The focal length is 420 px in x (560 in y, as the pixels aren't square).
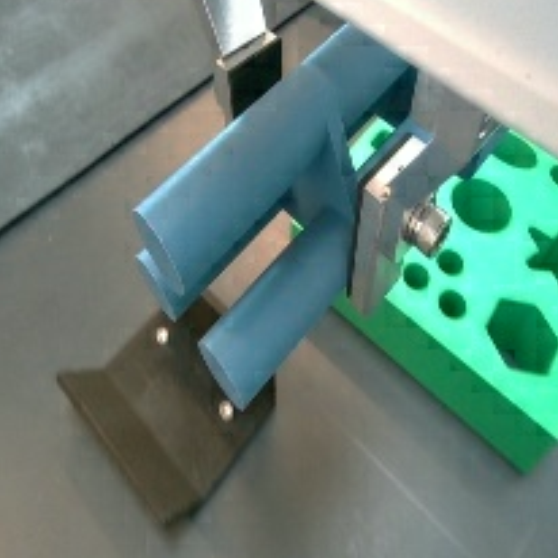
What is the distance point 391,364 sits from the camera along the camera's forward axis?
34.7cm

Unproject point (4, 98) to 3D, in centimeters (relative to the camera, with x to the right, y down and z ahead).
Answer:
(-26.6, -13.1, 41.9)

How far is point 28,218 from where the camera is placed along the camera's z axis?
0.43 meters

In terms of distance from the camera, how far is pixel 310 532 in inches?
11.25

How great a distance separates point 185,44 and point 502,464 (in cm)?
47.1

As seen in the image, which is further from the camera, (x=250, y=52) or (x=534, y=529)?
(x=534, y=529)

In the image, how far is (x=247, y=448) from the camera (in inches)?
12.39

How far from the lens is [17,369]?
1.139ft

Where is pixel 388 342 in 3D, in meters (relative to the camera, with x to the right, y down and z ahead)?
(0.090, 0.039, 0.342)

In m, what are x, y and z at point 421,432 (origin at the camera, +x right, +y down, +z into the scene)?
(0.110, 0.089, 0.319)

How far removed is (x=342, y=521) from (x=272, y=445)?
65 mm

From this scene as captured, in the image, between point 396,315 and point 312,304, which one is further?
point 396,315

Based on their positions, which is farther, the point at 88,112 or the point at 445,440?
the point at 88,112

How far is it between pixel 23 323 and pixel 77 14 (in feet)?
0.83

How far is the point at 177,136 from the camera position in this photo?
0.49 m

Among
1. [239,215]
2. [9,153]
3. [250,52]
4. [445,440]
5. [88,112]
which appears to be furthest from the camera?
[88,112]

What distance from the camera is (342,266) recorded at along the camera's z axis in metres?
0.13

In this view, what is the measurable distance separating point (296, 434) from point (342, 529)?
0.06m

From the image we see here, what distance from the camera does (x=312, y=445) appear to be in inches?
12.40

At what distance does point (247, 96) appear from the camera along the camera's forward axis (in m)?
0.14

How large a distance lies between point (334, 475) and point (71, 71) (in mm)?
400

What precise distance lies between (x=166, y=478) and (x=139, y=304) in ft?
0.44

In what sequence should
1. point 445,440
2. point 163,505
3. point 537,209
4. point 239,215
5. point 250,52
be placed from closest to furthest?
point 239,215 < point 250,52 < point 163,505 < point 445,440 < point 537,209
